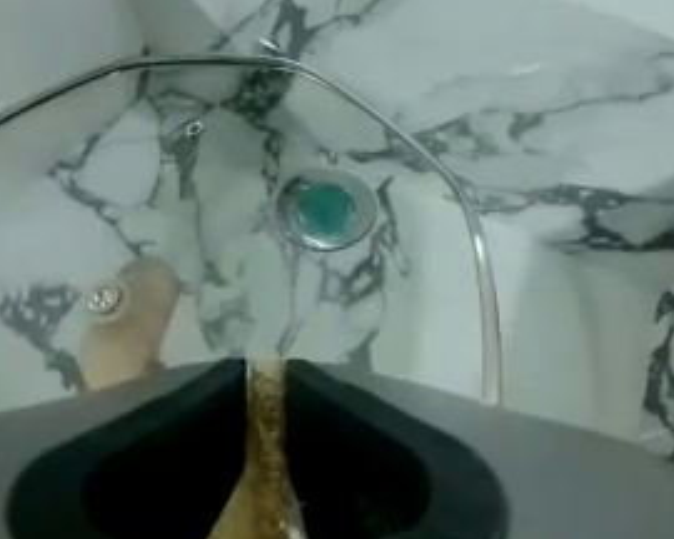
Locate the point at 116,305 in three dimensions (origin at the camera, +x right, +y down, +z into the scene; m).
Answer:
(-0.093, 0.019, 0.147)

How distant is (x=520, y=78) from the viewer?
0.14m

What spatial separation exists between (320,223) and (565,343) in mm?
141

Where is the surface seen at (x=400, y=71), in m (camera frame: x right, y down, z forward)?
(0.033, -0.091, 0.163)

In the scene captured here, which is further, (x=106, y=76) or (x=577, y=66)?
(x=106, y=76)

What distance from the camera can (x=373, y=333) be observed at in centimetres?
18.5

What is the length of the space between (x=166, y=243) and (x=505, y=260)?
0.19 metres

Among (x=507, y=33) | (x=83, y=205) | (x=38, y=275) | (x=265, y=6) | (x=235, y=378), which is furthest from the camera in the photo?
(x=83, y=205)

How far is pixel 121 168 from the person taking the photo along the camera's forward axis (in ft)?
0.76

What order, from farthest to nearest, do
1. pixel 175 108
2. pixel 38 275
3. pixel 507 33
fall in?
pixel 175 108 > pixel 38 275 > pixel 507 33

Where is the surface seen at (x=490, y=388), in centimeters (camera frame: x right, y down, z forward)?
(7.0, 5.5, 17.4)

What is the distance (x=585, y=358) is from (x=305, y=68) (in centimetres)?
20.8

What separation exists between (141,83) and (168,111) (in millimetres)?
42

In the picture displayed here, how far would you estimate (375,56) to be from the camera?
16.2 centimetres

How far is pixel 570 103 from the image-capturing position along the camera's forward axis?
0.14 m

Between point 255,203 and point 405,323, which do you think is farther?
point 255,203

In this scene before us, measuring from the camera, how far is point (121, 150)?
0.24 m

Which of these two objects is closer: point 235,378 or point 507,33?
point 235,378

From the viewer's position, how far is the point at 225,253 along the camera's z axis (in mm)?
203

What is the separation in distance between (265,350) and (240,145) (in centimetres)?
14.1

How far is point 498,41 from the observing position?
129 mm

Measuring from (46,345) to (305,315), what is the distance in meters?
0.14

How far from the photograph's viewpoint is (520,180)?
18.1 cm
